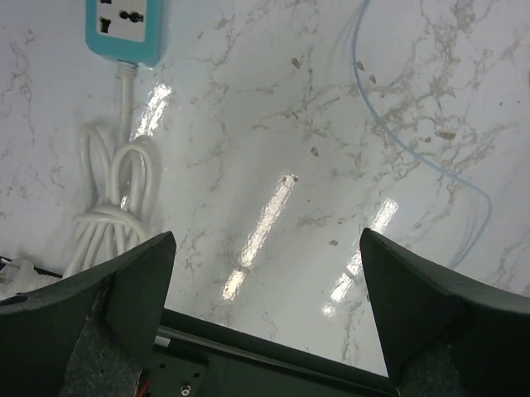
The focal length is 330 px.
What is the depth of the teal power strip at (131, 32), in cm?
23.4
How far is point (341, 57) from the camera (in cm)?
30.5
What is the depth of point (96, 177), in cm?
29.3
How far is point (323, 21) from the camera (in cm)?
29.4
